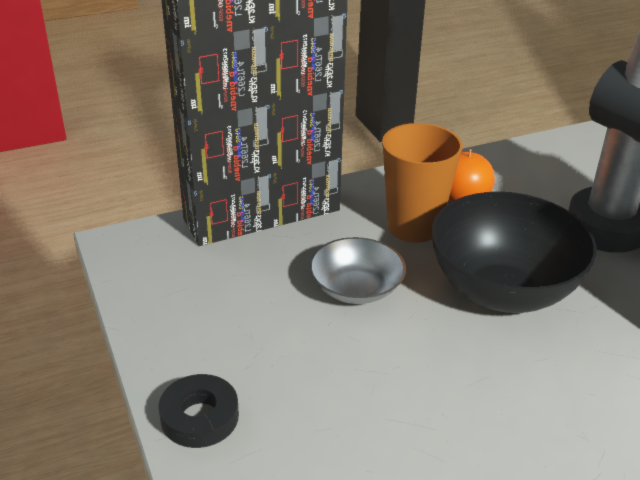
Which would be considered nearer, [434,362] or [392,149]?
[434,362]

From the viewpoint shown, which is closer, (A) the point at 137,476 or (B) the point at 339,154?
(B) the point at 339,154

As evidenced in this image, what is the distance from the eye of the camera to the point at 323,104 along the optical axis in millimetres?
921

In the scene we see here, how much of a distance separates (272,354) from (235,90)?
27.2 cm

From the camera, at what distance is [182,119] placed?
880mm

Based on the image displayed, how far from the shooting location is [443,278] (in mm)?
920

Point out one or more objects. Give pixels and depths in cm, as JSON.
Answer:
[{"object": "cup", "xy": [418, 180], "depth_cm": 90.8}, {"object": "bowl", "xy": [512, 250], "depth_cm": 94.2}]

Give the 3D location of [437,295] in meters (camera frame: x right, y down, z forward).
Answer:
(0.126, 0.059, 0.897)

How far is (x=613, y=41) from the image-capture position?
3587 millimetres

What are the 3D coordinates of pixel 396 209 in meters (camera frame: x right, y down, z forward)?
(0.087, -0.035, 0.950)

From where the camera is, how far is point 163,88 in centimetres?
317.2

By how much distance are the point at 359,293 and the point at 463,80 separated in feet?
8.28

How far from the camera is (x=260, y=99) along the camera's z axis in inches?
34.76

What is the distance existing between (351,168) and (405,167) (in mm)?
1846

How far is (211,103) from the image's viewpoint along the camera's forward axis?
86.1 cm

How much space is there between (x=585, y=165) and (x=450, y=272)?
374 millimetres

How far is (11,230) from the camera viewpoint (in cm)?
244.2
